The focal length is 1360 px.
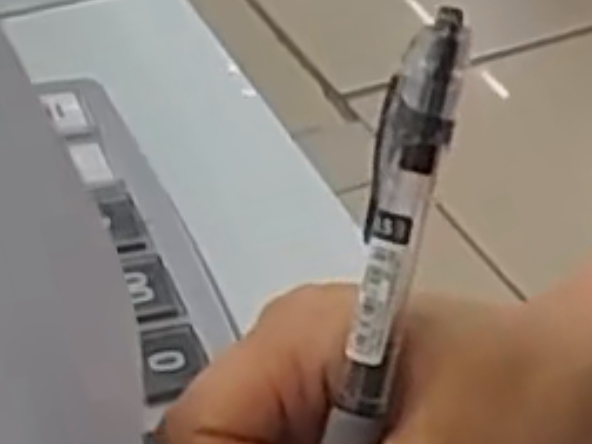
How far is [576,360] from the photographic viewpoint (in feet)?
0.944

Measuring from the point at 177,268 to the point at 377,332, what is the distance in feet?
0.374

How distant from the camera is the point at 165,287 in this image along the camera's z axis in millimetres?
362

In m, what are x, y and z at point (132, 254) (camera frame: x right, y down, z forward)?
(-0.043, 0.009, 0.368)

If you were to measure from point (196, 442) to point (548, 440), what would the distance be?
73 mm

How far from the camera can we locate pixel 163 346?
0.342 m

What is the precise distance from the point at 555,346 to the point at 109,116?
0.182 metres

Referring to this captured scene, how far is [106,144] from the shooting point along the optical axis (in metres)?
0.409

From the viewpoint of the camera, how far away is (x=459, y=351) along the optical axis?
0.276 meters

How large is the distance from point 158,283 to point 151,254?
11 millimetres

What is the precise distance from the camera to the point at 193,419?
0.893 ft

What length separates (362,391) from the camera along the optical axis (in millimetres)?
268

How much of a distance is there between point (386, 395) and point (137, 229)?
129 millimetres

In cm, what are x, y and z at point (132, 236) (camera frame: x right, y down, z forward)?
(-4.4, 0.4, 37.5)

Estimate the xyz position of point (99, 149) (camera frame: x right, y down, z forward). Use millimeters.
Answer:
(-57, -21, 409)

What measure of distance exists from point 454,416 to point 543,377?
0.024 metres

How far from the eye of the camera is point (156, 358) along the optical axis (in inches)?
13.31

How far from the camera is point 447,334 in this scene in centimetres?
27.9
